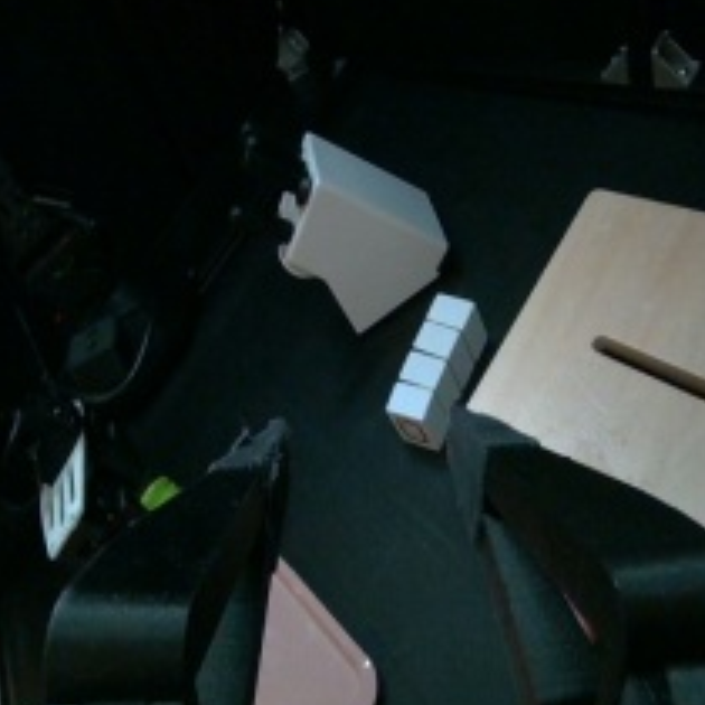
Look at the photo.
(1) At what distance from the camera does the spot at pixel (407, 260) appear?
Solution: Approximately 20.4 in.
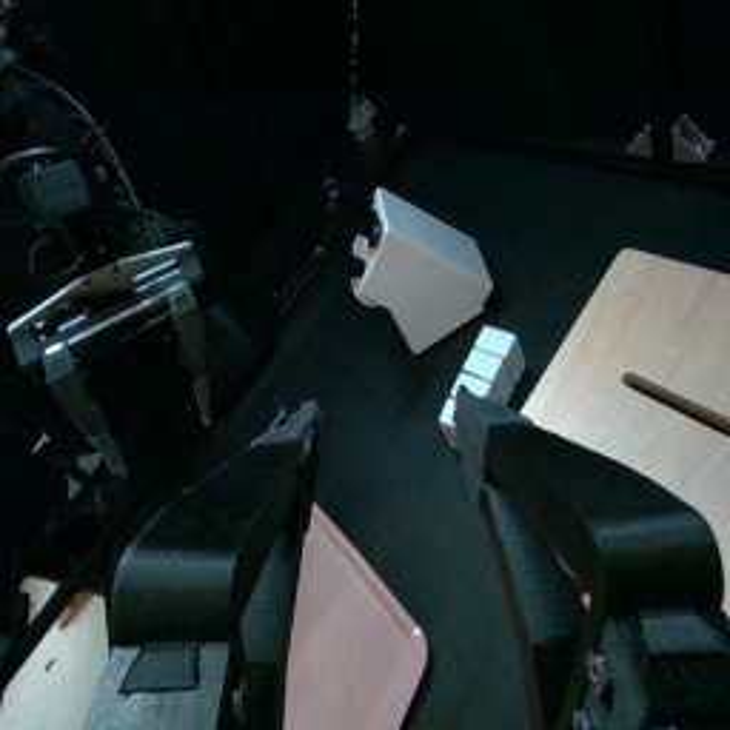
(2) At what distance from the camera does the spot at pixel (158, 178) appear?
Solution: Approximately 30.9 in.
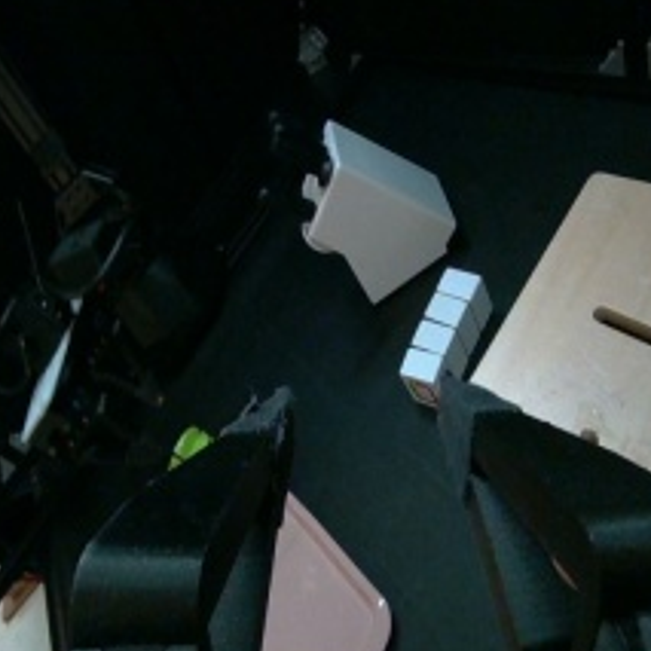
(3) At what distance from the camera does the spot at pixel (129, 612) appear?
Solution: Approximately 2.8 in.
